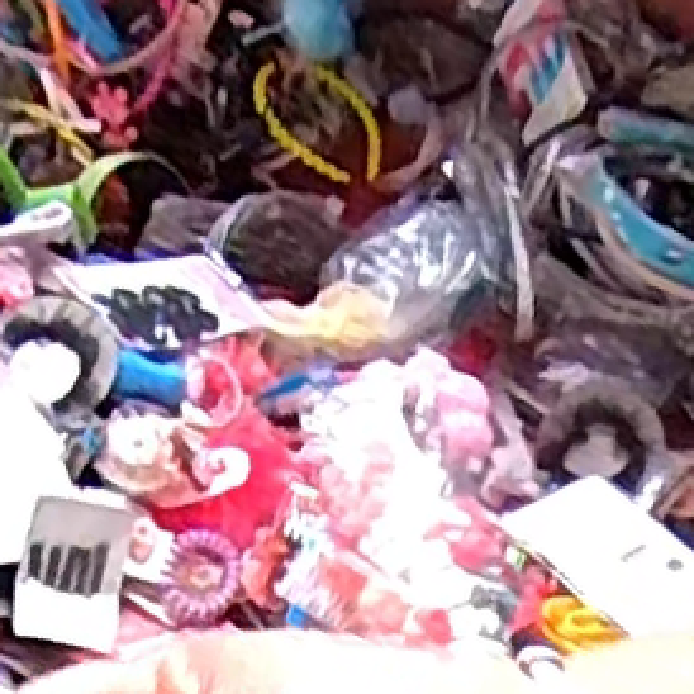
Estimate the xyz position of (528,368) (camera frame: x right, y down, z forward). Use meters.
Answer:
(0.143, 0.017, 1.138)

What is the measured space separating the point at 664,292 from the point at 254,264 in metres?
0.332

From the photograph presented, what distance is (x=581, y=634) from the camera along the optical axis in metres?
0.831

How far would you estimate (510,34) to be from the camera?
1333mm

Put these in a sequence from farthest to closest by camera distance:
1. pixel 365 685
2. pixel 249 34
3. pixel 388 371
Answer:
pixel 249 34
pixel 388 371
pixel 365 685

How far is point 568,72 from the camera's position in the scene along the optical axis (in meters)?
1.224

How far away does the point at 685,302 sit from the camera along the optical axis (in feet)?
3.447

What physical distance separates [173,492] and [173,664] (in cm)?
60.0

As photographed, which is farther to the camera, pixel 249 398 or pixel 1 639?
pixel 249 398

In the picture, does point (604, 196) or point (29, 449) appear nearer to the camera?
point (29, 449)

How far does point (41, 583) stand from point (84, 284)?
0.823 ft

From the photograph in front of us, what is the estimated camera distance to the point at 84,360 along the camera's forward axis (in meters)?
0.942

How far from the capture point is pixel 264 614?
35.06 inches

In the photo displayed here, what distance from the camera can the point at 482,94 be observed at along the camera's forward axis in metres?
1.352

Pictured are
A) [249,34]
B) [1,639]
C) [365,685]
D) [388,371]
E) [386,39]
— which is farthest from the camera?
[386,39]

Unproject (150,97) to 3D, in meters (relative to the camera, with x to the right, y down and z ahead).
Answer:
(-0.161, -0.206, 1.214)

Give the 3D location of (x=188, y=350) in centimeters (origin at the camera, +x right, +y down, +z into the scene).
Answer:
(-10.9, 0.3, 100.5)

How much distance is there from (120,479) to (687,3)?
75.3 centimetres

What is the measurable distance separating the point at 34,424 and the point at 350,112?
1.861 ft

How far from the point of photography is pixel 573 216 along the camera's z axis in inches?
41.87

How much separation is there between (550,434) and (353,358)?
0.168 m

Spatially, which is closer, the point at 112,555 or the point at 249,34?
the point at 112,555

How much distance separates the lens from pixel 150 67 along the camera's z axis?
1221 millimetres
